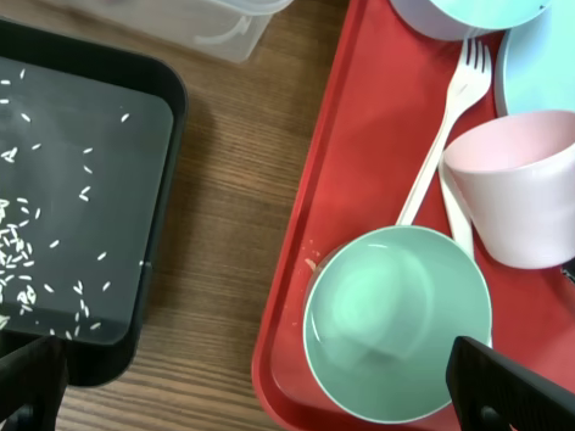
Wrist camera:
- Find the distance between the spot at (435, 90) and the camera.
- Roughly 11.6 inches
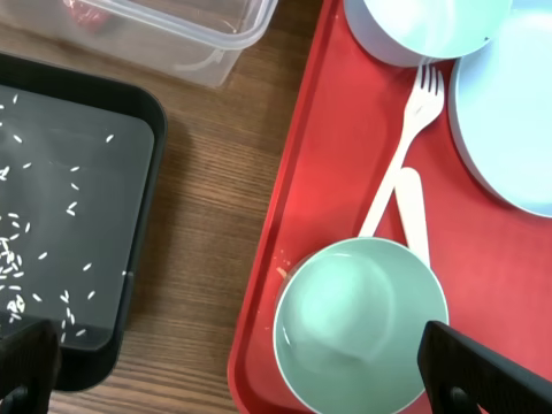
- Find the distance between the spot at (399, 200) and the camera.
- Roughly 11.7 inches
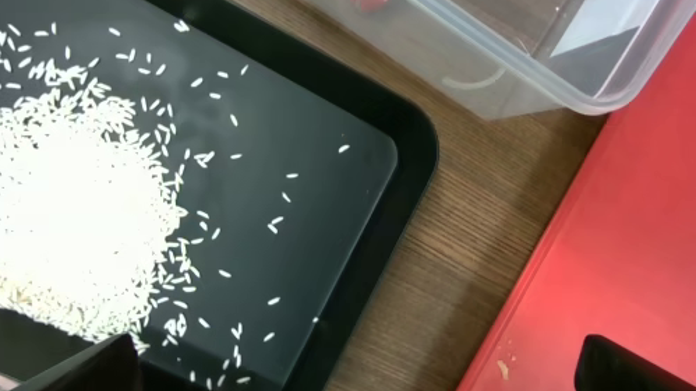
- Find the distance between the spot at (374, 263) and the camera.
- Roughly 9.0 inches
